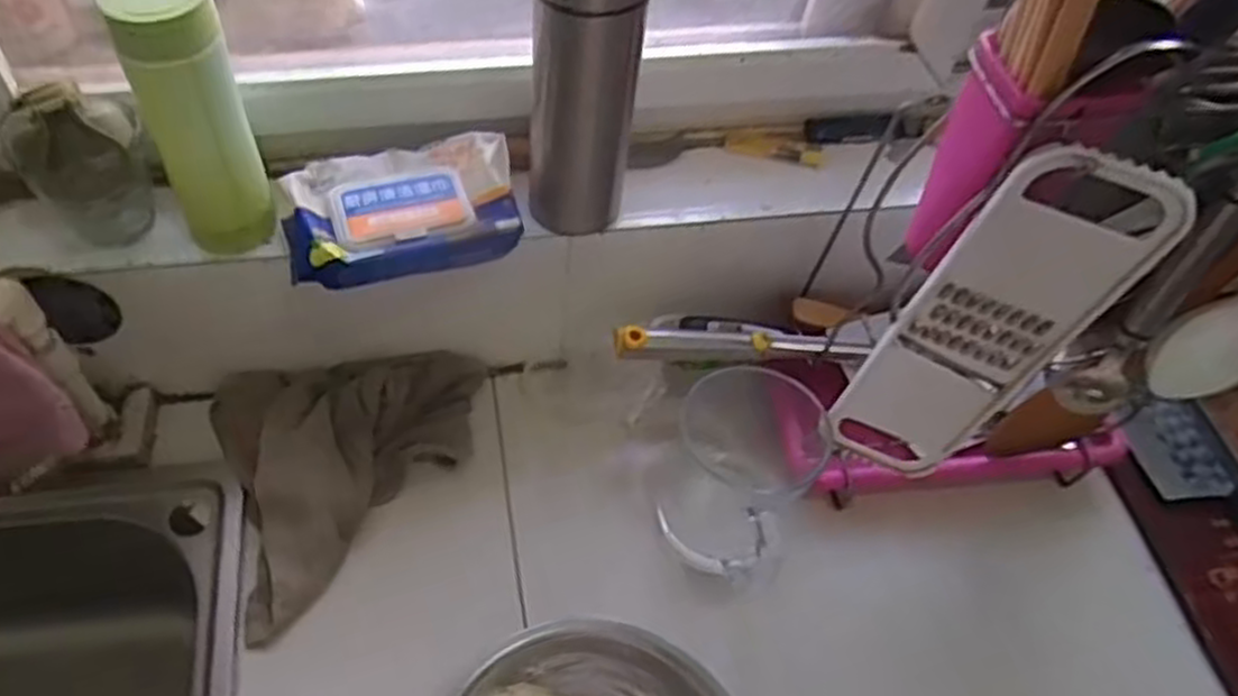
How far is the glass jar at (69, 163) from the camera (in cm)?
57.8
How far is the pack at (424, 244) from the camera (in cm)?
61.0
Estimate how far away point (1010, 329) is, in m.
0.483
